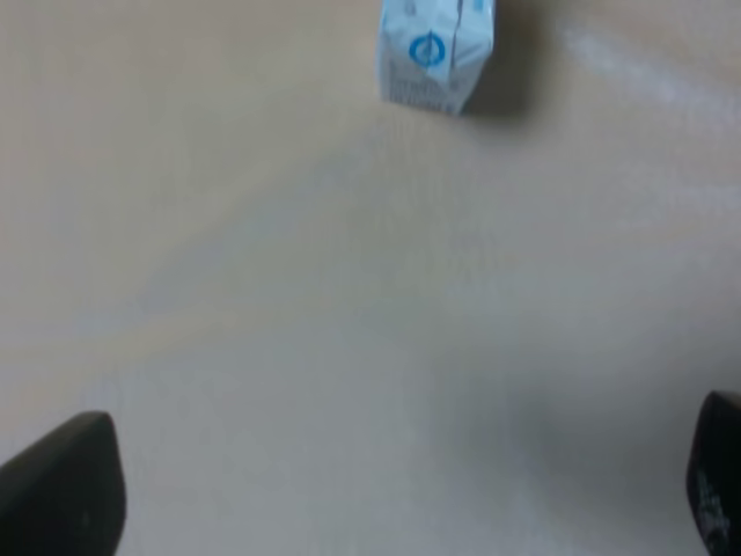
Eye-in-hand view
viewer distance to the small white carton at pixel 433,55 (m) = 0.266
